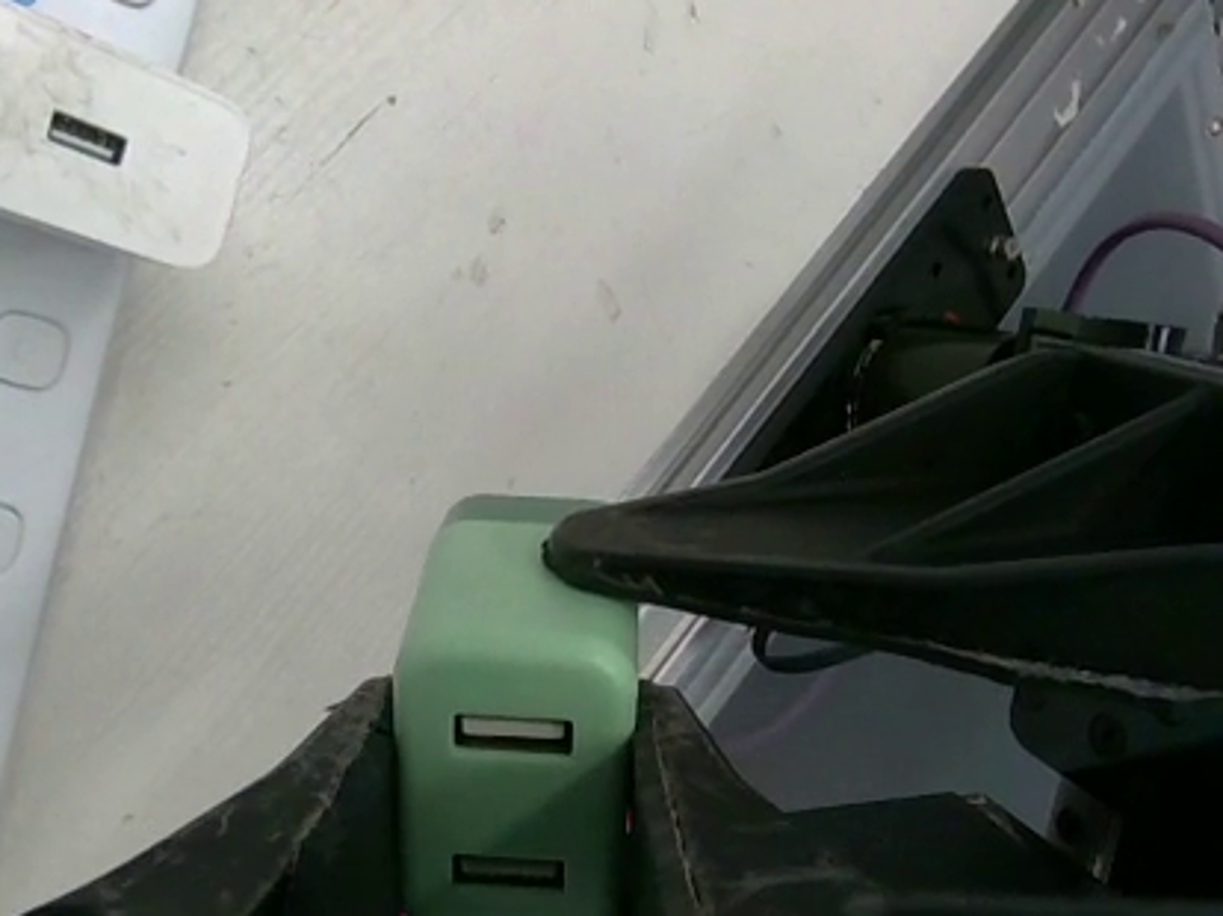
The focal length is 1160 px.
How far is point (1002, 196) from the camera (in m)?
0.502
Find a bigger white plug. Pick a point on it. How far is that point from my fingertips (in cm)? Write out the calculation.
Where the fingertips would meet: at (523, 709), depth ~ 14.9 cm
Bigger white plug: at (1, 110), depth ~ 18.5 cm
Forward = object depth - fingertip depth = 18.5 - 14.9 = 3.6 cm
Right of the fingertips ~ -8.5 cm
Down from the fingertips ~ -9.2 cm
Total distance = sqrt(forward**2 + right**2 + down**2) = sqrt(3.6**2 + (-8.5)**2 + (-9.2)**2) = 13.0 cm
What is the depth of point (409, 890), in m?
0.130
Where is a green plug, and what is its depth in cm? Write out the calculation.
Location: (518, 669)
Opposite edges: (394, 720), (633, 720)
Apparent size = 633 - 394 = 239 px
True size ~ 2.5 cm
Depth = focal length * true size / apparent size = 1160 * 2.5 / 239 = 12.1 cm
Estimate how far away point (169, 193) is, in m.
0.204
